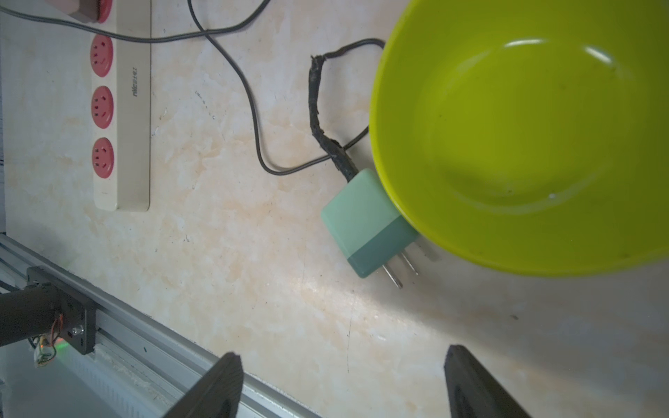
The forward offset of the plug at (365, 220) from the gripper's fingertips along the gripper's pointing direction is 2.0 inches.
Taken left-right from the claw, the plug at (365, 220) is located 0.7 inches to the right.
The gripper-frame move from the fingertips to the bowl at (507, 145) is 3.3 inches to the right, 2.7 inches up and 2.1 inches forward.
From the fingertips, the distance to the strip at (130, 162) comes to 10.4 inches.
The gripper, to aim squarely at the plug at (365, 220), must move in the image up.
